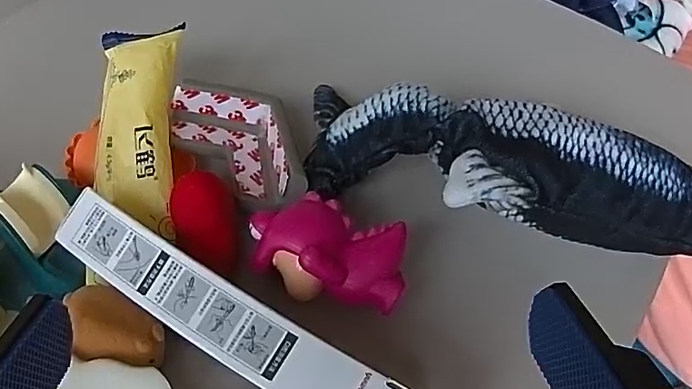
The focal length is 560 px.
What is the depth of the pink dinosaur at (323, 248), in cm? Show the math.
True span ≈ 5.9 cm
Edge pixels: (255, 237), (399, 261)
Span in pixels = √((399 - 255)² + (261 - 237)²) = 146 px
Depth = focal length × true span / span in pixels = 560 × 5.9 / 146 = 22.6 cm
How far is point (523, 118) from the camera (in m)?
0.227
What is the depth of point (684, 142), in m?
0.292
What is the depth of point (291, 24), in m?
0.390
